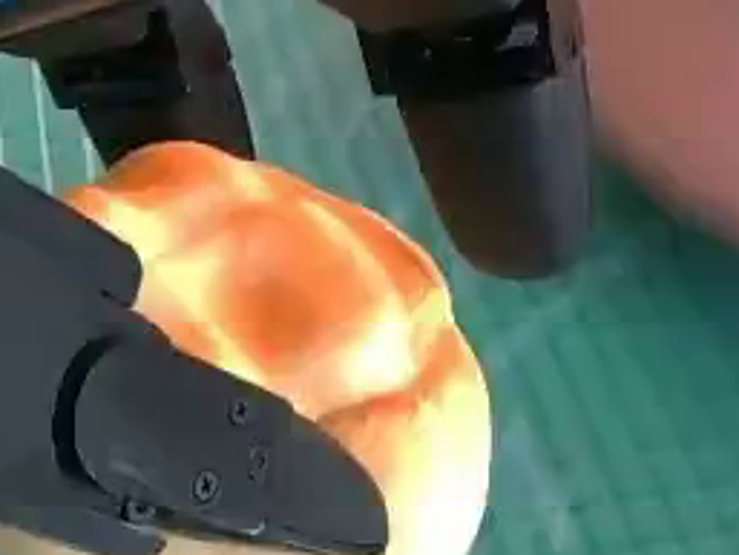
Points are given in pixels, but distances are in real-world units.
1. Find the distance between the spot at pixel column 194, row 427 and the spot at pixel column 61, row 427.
1.4 cm.
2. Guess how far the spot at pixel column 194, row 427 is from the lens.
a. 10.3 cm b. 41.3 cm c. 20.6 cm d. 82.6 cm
a.
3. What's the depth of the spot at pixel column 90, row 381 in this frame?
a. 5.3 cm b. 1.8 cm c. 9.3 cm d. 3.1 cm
c.
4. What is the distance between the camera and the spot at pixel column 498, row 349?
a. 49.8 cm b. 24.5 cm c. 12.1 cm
b.
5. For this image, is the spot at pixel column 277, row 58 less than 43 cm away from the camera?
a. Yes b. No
a.
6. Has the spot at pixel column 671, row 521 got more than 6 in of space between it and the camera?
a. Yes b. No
a.
